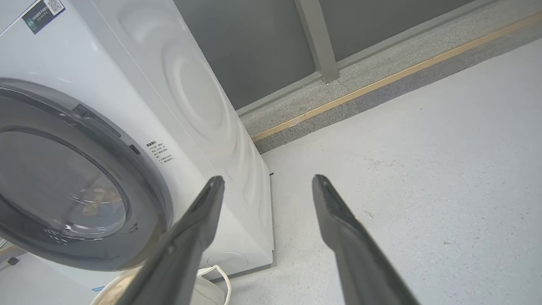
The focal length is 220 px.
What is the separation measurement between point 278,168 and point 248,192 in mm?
383

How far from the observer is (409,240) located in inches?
21.60

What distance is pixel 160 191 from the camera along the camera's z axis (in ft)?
1.39

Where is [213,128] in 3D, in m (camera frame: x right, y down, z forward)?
(-0.153, -0.064, 0.587)

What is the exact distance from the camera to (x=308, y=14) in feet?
3.37

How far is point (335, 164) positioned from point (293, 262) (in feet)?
1.35

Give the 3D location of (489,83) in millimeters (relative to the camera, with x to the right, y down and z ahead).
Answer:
(877, -278, 851)

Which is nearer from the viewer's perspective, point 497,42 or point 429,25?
point 497,42

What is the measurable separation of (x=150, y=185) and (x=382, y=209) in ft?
2.00

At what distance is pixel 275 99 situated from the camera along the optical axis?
4.283ft

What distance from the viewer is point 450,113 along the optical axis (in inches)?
32.46

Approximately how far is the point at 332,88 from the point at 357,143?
388 millimetres

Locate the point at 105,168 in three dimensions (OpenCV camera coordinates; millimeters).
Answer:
(-298, 28, 387)

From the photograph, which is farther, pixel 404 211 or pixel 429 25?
pixel 429 25

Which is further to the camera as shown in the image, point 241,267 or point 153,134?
point 241,267

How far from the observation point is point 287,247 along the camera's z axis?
67.9 centimetres

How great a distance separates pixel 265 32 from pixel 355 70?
1.739 feet

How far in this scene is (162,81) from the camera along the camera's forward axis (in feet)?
1.41

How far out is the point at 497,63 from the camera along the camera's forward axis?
919mm

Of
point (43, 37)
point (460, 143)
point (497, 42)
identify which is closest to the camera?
point (43, 37)

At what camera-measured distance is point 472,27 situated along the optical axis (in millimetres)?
1026

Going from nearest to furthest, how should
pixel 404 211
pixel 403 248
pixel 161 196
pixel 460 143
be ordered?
pixel 161 196
pixel 403 248
pixel 404 211
pixel 460 143

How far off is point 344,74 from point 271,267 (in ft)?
3.45
